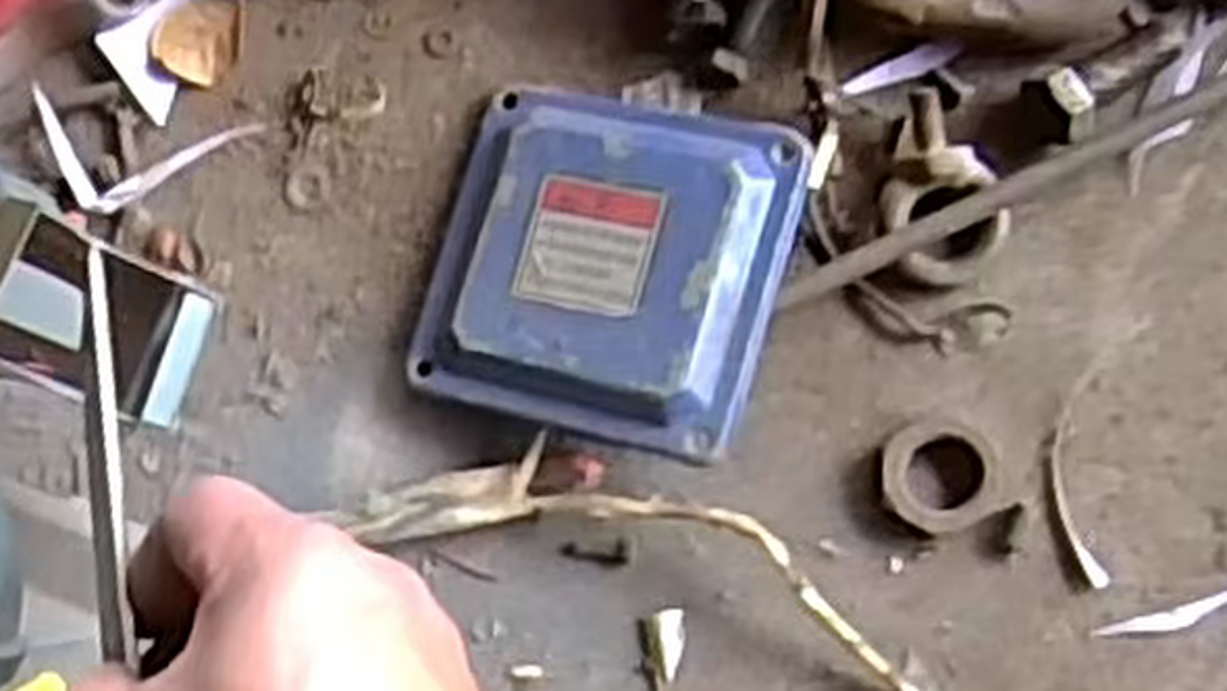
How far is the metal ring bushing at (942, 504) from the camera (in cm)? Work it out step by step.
Endpoints: (877, 478), (1003, 479)
Physical size ≈ 4.0 cm
Size in the image = √((1003 - 877)² + (479 - 478)²) = 126 px
Focal length ≈ 1640 px
Depth = focal length × physical size / size in the image = 1640 × 4.0 / 126 = 52.1 cm
